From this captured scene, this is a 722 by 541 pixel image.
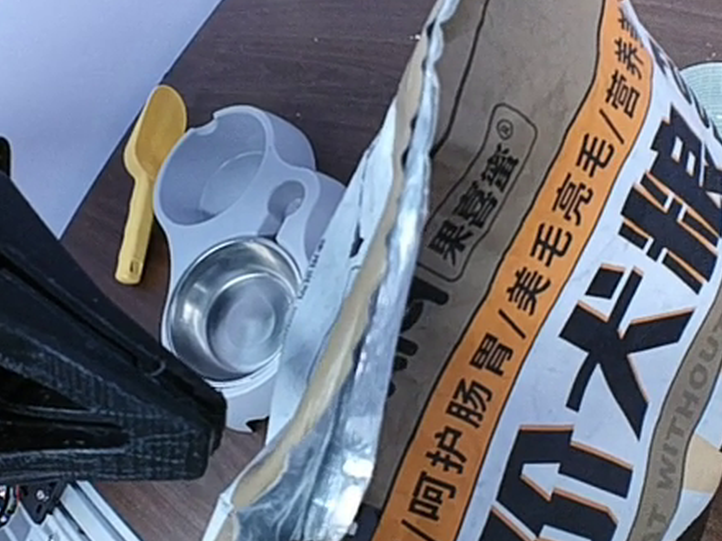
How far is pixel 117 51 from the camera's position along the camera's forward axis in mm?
675

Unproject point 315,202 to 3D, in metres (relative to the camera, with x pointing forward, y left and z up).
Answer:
(0.412, 0.033, 0.051)

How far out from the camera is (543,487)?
0.13m

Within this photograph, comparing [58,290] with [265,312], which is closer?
[58,290]

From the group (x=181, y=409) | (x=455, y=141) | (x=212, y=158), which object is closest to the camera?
(x=181, y=409)

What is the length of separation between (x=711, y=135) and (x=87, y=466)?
0.649 ft

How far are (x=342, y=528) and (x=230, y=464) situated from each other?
34.9 centimetres

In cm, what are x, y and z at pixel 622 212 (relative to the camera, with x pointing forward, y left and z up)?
(13.9, -7.1, 1.5)

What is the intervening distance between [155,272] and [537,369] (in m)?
0.47

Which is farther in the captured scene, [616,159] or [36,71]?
[36,71]

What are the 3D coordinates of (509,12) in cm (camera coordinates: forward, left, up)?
(12.5, -3.8, 6.4)

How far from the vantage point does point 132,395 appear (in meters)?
0.09

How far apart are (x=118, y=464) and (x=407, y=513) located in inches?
2.56

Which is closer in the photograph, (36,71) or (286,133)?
(286,133)

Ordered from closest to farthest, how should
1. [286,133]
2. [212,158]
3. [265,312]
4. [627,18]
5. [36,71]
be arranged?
[627,18] < [265,312] < [286,133] < [212,158] < [36,71]

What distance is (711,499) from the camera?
0.498 feet

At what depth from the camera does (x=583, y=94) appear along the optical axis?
133 mm

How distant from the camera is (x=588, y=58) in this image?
0.13 meters

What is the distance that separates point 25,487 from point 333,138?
0.48m

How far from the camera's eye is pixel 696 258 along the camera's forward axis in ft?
0.48

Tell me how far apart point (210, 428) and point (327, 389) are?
0.083ft

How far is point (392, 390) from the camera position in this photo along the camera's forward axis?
0.12 metres

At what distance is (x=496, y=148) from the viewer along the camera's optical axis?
126mm
